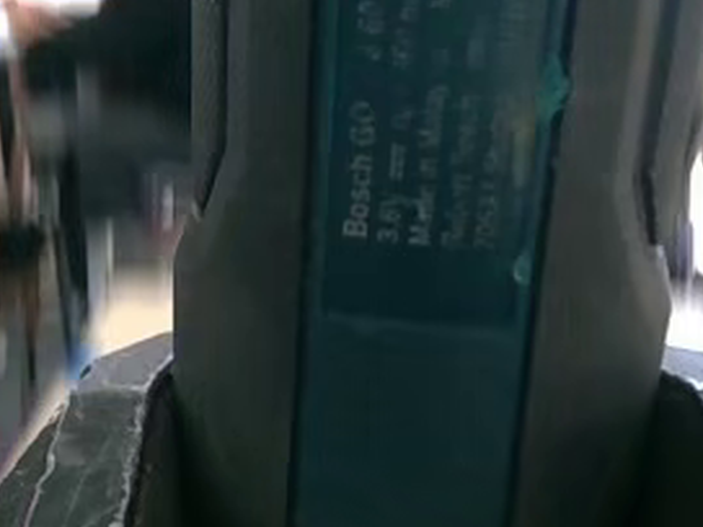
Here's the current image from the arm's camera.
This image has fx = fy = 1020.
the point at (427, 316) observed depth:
6.5 cm
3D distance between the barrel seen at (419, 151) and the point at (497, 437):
2.1 cm
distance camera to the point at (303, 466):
7.0 cm
